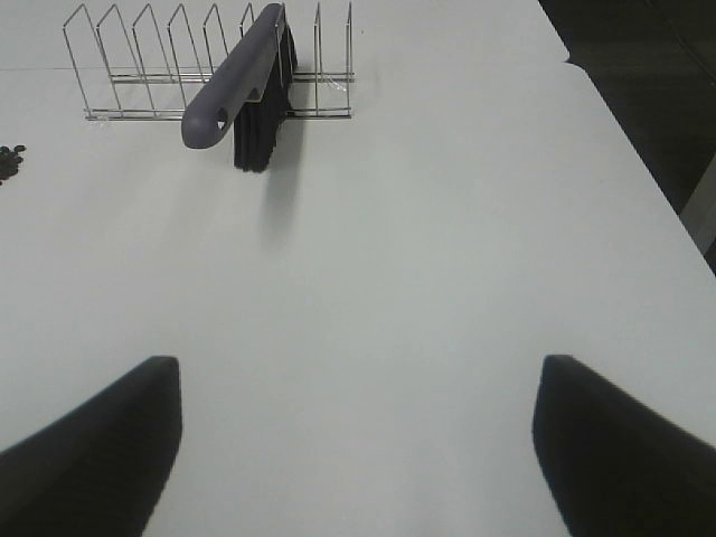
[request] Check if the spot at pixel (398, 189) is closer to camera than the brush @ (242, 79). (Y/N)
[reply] N
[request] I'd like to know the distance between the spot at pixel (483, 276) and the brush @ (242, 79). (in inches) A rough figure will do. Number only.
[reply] 10
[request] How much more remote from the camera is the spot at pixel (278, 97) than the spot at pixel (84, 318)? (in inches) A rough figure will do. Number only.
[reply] 7
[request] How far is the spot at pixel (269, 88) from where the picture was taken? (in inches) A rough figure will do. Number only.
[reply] 23
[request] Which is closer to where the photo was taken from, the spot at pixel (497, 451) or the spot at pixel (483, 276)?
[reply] spot at pixel (497, 451)
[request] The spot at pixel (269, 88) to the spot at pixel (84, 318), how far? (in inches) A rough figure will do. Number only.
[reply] 11
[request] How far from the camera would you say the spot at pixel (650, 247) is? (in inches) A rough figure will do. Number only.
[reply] 19
